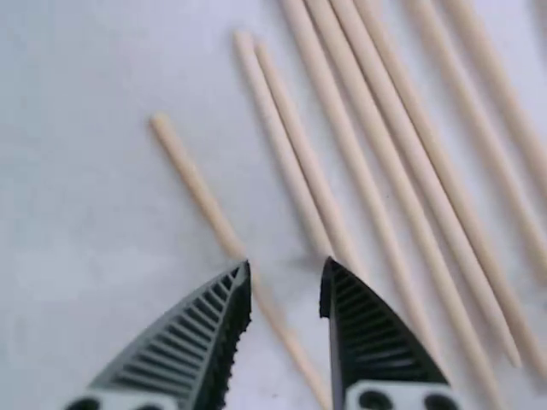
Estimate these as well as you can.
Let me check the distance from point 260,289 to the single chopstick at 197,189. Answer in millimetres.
I'd say 47 mm.
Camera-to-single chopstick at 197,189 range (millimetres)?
Somewhere near 140 mm.
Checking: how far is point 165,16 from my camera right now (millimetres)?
Roughly 126 mm.
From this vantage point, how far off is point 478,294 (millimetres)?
The depth is 150 mm.
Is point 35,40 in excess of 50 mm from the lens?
Yes.
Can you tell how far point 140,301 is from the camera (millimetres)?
It's 151 mm away.
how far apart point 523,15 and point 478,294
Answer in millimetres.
~100 mm
